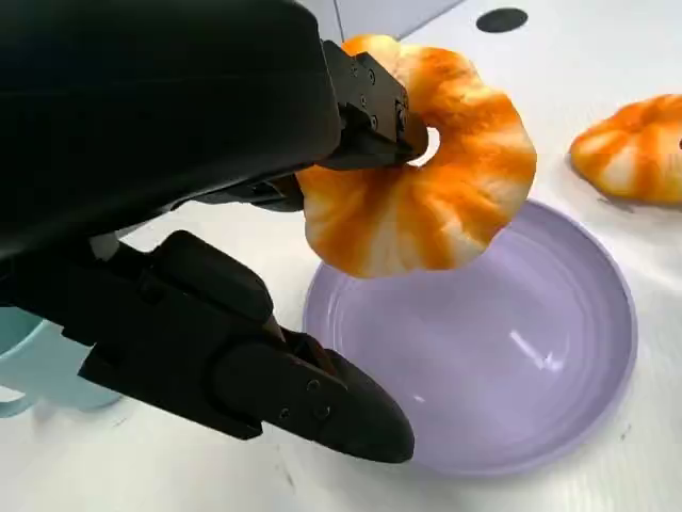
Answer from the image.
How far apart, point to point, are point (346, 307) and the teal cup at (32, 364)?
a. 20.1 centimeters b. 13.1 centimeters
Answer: a. 20.1 centimeters
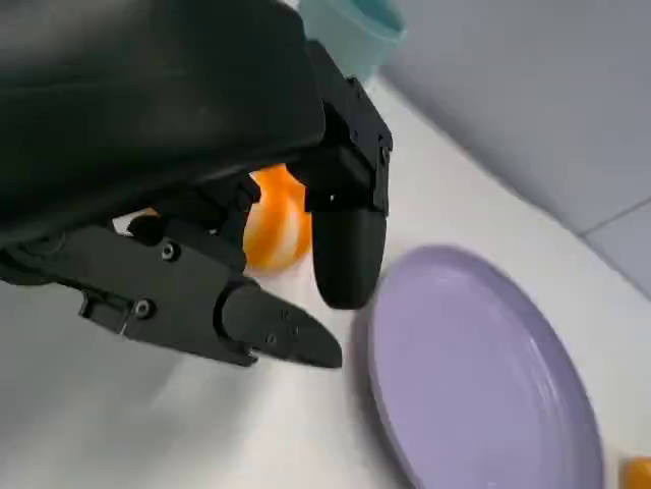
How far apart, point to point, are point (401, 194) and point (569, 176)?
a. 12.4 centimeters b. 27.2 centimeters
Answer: b. 27.2 centimeters
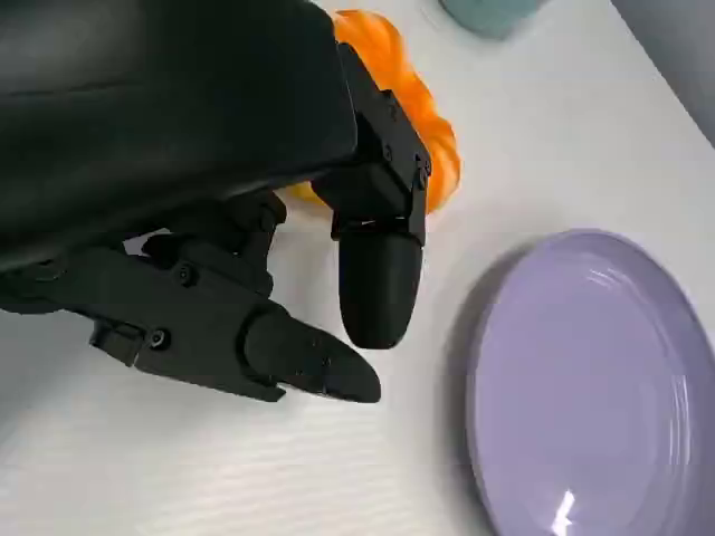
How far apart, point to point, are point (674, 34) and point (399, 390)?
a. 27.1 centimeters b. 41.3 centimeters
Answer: b. 41.3 centimeters
